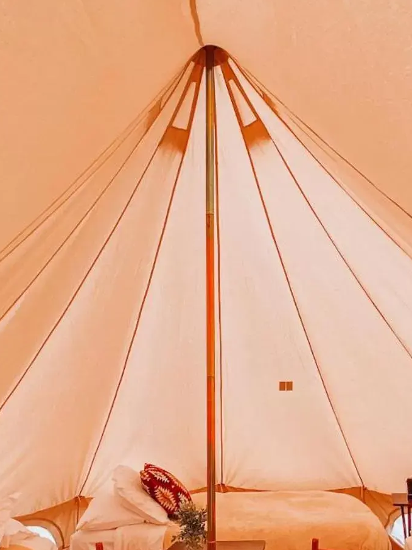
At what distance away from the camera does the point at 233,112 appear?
313 centimetres

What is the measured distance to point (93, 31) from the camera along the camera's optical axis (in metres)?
1.93

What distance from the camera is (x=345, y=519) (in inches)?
138

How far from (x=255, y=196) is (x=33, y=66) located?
5.78 ft

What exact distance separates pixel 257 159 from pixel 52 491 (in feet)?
8.26

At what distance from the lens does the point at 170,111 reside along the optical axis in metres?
3.05

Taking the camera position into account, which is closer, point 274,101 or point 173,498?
point 274,101

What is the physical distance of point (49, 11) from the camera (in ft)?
5.64

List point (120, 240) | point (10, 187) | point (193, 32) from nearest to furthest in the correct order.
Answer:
point (10, 187) < point (193, 32) < point (120, 240)

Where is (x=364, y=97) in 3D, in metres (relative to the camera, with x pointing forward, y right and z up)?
(1.96, 0.49, 0.53)

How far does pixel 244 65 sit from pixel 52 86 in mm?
994

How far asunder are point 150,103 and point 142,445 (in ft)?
8.36

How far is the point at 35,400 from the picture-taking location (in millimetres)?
3599

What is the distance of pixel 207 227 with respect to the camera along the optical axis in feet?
8.64

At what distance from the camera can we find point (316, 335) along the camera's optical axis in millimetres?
3811

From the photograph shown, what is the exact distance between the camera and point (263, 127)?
10.0 ft

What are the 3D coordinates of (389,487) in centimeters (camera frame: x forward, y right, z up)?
(398, 129, -149)

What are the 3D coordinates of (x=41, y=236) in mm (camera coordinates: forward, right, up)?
(2657, -704, 147)

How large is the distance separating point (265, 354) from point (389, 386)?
866 millimetres

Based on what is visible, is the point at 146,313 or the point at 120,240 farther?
the point at 146,313

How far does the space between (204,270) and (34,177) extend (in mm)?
1840

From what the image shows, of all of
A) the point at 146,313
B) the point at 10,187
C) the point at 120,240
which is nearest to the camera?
the point at 10,187
